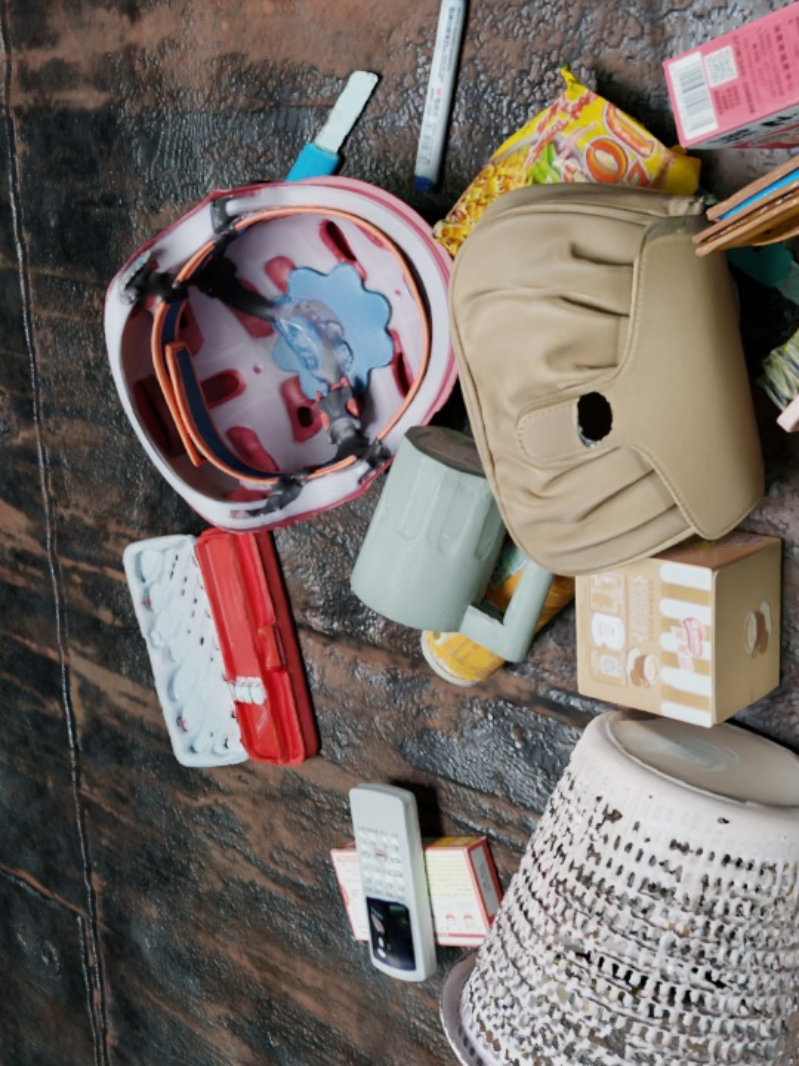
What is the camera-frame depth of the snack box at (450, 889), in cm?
104.1
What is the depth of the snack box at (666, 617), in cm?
79.0
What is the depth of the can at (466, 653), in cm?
88.6
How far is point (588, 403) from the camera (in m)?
0.651
